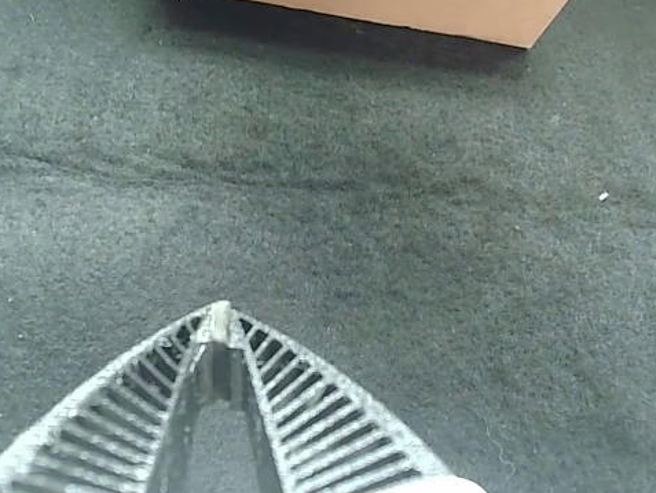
What is the depth value of the spot at pixel (457,77) in cm? Digits only.
23.9
camera to the spot at pixel (219,51) distance pls
(in cm) Digits only.
21.7
Between the spot at pixel (629,29) and the spot at pixel (249,294), which is at greater depth?
spot at pixel (629,29)
